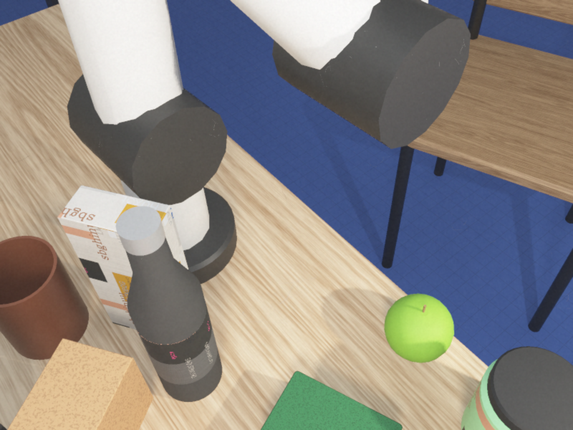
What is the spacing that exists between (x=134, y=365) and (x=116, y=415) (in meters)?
0.041

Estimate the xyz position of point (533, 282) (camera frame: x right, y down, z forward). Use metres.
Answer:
(0.624, 0.171, 1.440)

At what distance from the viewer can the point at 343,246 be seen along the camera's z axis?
65.5 centimetres

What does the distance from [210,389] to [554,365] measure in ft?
0.988

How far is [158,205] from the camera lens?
47.0 centimetres

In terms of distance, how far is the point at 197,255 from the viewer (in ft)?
1.998

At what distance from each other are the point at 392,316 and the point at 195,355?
0.615 feet

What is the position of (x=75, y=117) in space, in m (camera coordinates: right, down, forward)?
(-0.192, -0.088, 0.517)

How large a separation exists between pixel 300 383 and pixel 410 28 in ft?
1.037

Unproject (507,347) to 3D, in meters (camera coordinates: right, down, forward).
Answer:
(0.516, 0.308, 1.328)

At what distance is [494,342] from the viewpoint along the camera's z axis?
1.336 m

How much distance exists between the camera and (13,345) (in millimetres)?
564

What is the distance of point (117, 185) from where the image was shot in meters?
0.728

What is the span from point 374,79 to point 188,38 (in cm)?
197.3

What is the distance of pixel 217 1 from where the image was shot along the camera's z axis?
93.93 inches

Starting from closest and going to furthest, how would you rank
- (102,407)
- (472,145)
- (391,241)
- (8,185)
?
1. (102,407)
2. (8,185)
3. (472,145)
4. (391,241)

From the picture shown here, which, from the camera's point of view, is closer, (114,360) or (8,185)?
(114,360)

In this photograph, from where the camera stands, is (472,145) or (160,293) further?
(472,145)

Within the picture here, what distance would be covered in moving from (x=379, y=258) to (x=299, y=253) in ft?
2.910

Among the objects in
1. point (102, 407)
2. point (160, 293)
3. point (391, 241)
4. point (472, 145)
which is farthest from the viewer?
point (391, 241)

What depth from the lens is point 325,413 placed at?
19.51 inches

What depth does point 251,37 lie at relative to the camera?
220.0 centimetres

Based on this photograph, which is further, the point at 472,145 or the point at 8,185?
the point at 472,145
